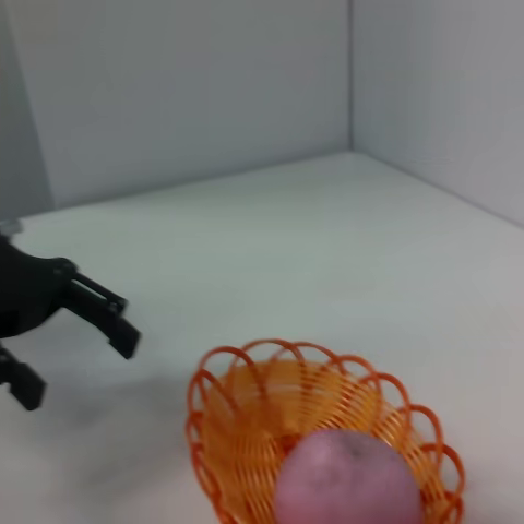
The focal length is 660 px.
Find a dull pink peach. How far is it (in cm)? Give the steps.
Pixel: (348, 480)
Edge pixels: (278, 476), (413, 476)
Apparent span = 413 - 278 = 135 px
Physical span: about 5.9 cm
Distance = focal length * physical span / apparent span = 660 * 5.9 / 135 = 28.8 cm
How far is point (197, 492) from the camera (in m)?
0.369
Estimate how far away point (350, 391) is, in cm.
39.2
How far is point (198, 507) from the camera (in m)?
0.360
